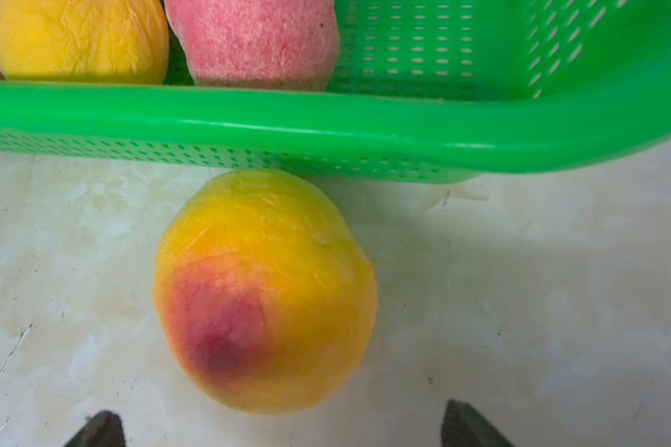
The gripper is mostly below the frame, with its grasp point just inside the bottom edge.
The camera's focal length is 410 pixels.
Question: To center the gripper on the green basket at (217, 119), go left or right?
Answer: left

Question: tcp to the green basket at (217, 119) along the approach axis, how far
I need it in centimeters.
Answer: 4.1

